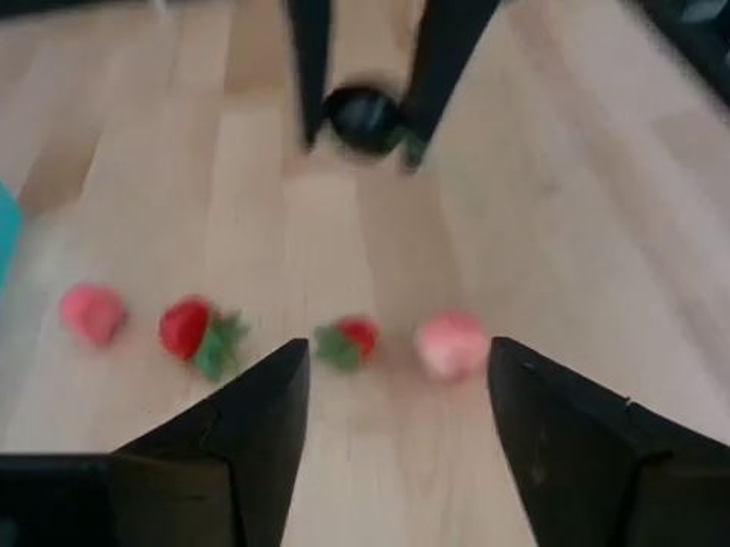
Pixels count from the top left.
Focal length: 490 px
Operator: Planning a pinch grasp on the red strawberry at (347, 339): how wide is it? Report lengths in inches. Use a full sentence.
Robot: The red strawberry at (347, 339) is roughly 1.0 in across.
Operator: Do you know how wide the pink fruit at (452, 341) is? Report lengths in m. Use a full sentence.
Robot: Side to side, the width of the pink fruit at (452, 341) is about 0.030 m.
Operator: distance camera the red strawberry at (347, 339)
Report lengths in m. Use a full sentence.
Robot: In camera coordinates, the red strawberry at (347, 339) has a depth of 0.222 m.
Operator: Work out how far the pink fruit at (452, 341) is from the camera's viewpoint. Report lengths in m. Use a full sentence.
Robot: The distance between the lens and the pink fruit at (452, 341) is 0.209 m.
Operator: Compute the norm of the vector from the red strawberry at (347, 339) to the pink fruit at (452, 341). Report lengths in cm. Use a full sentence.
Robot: The vector from the red strawberry at (347, 339) to the pink fruit at (452, 341) has a length of 4.6 cm.
